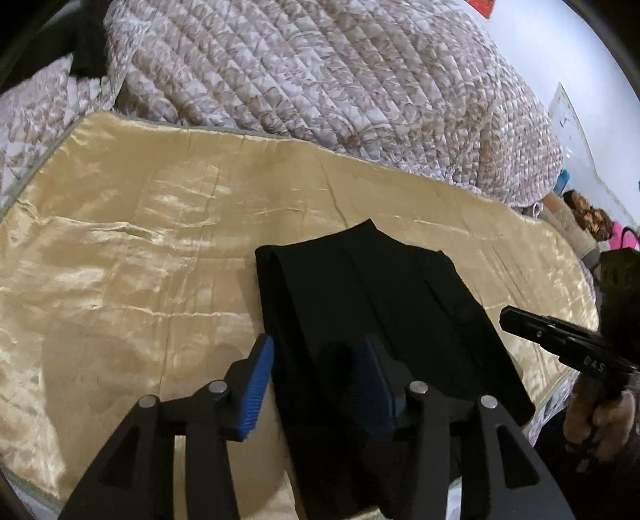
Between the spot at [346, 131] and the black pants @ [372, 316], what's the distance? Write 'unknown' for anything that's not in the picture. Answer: 0.36 m
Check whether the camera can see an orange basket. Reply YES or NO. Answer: NO
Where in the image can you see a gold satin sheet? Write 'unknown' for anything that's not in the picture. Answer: [132, 256]
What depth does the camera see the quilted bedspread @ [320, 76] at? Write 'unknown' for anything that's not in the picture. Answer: 0.31 m
